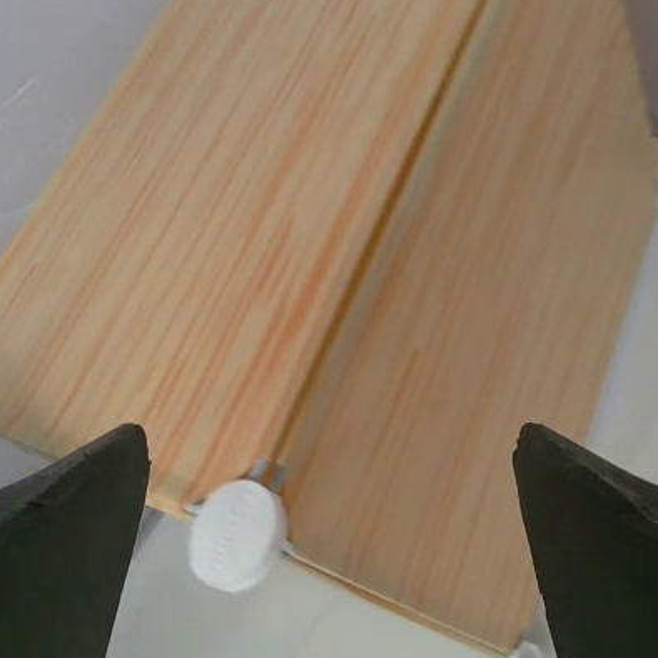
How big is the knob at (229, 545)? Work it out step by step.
Physical size ≈ 3.5 cm
Edges: (204, 584), (267, 489)
Apparent size = √((267 - 204)² + (584 - 489)²) = 114 px
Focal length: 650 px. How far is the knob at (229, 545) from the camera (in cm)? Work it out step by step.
Distance from the camera = focal length × physical size / apparent size = 650 × 3.5 / 114 = 20.0 cm
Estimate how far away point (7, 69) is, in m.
0.496
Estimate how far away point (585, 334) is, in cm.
45.2
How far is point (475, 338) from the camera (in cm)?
32.6
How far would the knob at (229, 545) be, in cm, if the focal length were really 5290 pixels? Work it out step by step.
Distance from the camera = focal length × physical size / apparent size = 5290 × 3.5 / 114 = 162.4 cm
